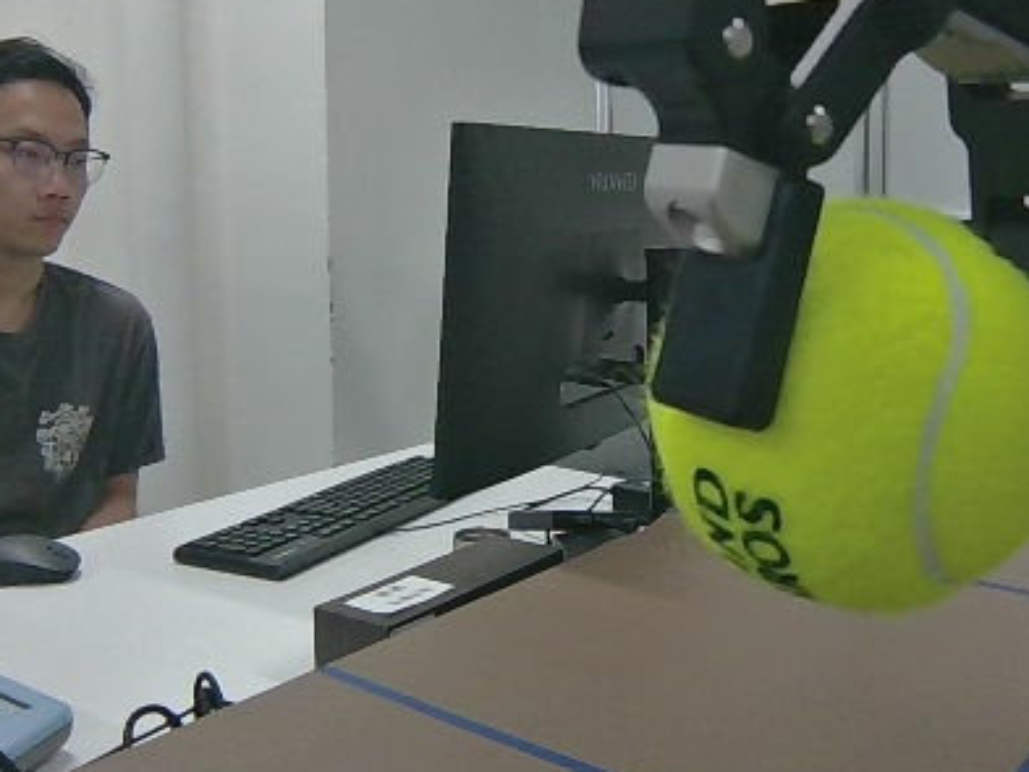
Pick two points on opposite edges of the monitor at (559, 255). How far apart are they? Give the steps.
Actual size ≈ 31.2 cm
Edge pixels: (548, 462), (566, 133)
Size in pixels = √((566 − 548)² + (462 − 133)²) = 329 px
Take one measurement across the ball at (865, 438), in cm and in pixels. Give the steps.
Actual size ≈ 6.3 cm
Edge pixels: (746, 570), (1018, 272)
Size in pixels = √((1018 − 746)² + (570 − 272)²) = 403 px
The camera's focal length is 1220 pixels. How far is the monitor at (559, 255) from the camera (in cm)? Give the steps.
Depth = focal length × actual size ÷ size in pixels = 1220 × 31.2 ÷ 329 = 115.7 cm
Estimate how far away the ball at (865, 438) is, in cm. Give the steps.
Depth = focal length × actual size ÷ size in pixels = 1220 × 6.3 ÷ 403 = 19.1 cm
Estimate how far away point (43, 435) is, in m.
1.53
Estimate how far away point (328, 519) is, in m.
1.33
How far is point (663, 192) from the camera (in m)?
0.17
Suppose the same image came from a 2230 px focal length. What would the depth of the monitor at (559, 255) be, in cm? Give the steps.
Depth = focal length × actual size ÷ size in pixels = 2230 × 31.2 ÷ 329 = 211.5 cm
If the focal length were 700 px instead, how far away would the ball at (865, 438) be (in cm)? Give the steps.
Depth = focal length × actual size ÷ size in pixels = 700 × 6.3 ÷ 403 = 10.9 cm
